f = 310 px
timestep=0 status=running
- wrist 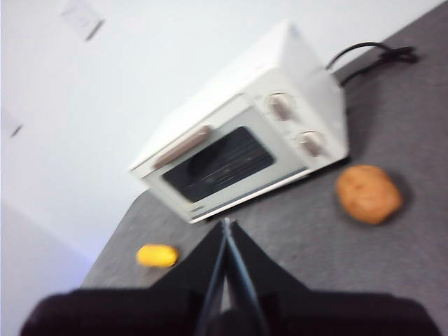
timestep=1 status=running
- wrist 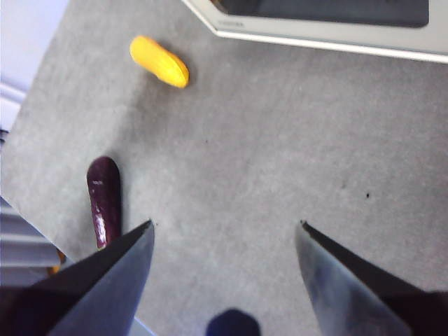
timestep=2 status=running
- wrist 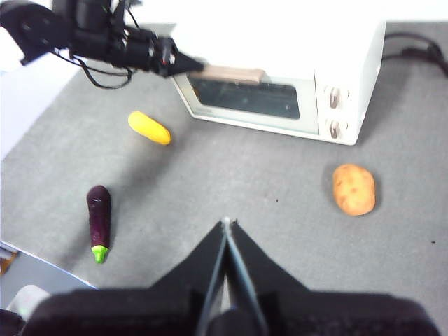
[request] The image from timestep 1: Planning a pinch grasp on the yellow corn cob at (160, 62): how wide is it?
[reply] 4.0 cm
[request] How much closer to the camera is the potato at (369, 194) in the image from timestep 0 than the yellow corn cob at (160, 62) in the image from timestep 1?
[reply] 9.5 cm
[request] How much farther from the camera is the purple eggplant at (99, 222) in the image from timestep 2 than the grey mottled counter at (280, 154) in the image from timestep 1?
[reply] 25.2 cm
